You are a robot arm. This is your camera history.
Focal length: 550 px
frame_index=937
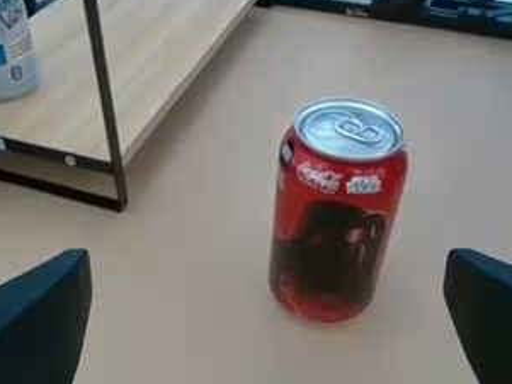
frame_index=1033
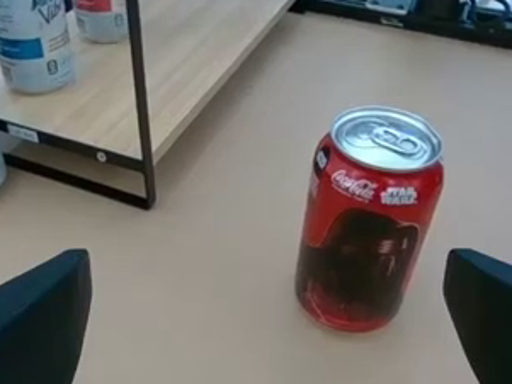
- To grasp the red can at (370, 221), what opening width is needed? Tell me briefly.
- The red can at (370, 221) is approximately 63 mm in width.
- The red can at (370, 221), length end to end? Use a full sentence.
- The overall length of the red can at (370, 221) works out to 133 mm.
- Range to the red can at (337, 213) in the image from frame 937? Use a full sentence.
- In camera coordinates, the red can at (337, 213) in the image from frame 937 has a depth of 276 mm.
